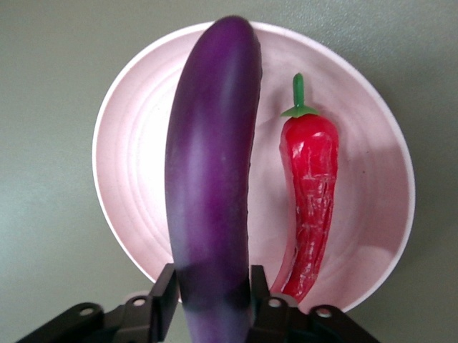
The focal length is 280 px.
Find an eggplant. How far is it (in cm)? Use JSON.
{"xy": [210, 133], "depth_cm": 11.0}
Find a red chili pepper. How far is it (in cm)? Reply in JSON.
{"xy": [309, 141], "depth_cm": 13.2}
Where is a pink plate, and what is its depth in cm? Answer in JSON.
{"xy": [373, 218], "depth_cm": 15.9}
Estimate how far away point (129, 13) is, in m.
0.170
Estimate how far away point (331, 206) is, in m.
0.144
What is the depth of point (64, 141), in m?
0.223
